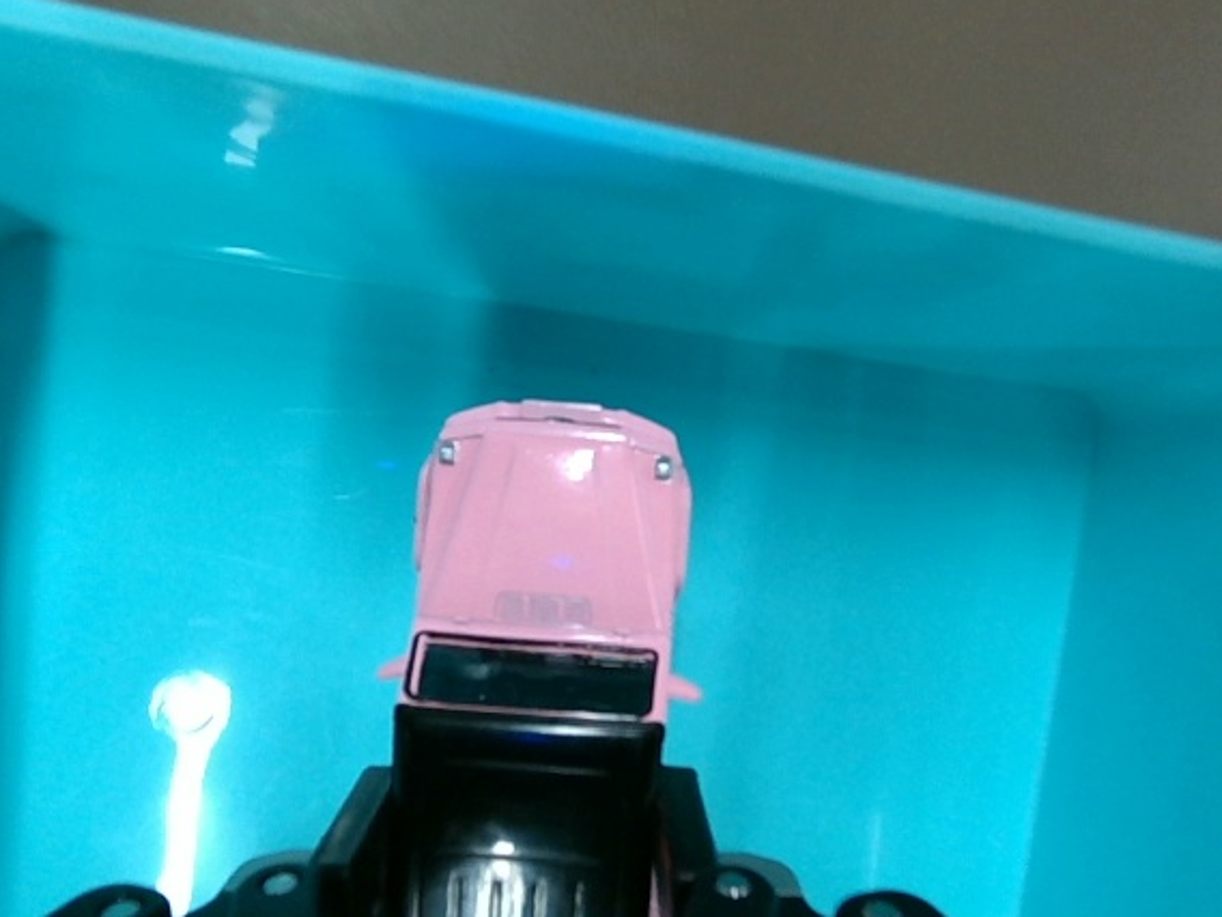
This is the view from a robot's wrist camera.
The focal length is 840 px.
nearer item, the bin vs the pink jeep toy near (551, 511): The pink jeep toy.
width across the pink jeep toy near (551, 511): 4.9 centimetres.
